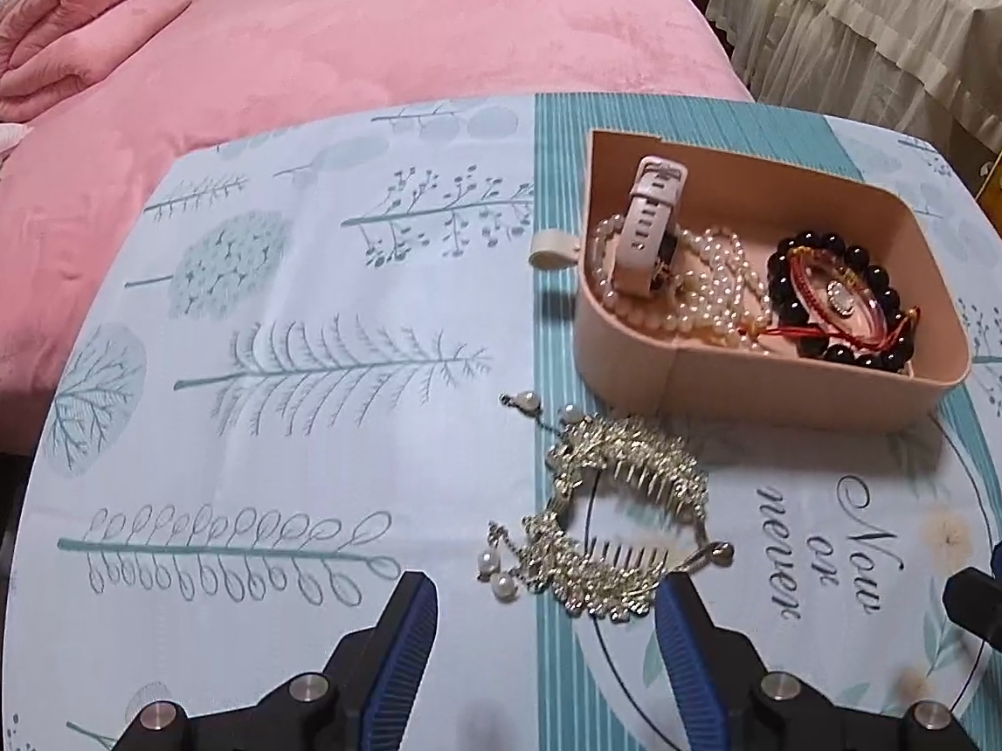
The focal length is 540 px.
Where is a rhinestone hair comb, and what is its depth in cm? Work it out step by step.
Position in the image: (603, 580)
Endpoints: (598, 615), (625, 418)
Size in pixels = √((625 - 598)² + (615 - 418)²) = 199 px
Real size ≈ 7.2 cm
Depth = focal length · real size / size in pixels = 540 · 7.2 / 199 = 19.5 cm
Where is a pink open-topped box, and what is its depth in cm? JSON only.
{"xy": [637, 370], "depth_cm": 18.9}
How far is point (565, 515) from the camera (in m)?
0.197
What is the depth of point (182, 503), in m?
0.196
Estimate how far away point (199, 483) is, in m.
0.200
